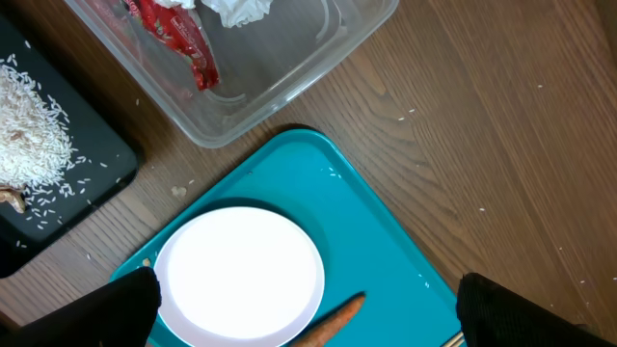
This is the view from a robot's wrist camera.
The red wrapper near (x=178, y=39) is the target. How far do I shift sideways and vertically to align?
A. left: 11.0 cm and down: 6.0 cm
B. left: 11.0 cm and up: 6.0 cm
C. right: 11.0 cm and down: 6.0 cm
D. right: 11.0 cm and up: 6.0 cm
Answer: B.
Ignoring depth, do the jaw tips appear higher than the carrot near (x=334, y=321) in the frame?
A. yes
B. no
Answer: A.
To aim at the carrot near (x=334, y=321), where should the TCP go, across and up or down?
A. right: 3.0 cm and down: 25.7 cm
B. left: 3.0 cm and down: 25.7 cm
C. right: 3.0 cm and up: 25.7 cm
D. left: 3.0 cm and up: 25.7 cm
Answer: A.
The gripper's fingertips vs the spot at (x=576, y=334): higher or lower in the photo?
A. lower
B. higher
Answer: B.
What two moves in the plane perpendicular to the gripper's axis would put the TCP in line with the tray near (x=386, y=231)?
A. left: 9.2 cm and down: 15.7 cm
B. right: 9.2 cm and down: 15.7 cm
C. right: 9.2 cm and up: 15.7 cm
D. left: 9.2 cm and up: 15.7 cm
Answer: B.
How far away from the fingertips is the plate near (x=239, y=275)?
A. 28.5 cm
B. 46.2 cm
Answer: A.
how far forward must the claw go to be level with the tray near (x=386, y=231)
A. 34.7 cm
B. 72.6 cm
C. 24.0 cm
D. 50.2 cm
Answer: C.
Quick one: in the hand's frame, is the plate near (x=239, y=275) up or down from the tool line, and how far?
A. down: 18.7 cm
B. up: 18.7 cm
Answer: A.
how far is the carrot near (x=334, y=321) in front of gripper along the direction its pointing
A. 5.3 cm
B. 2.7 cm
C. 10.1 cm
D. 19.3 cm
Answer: D.
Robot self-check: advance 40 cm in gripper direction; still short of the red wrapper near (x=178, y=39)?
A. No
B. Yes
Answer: A.
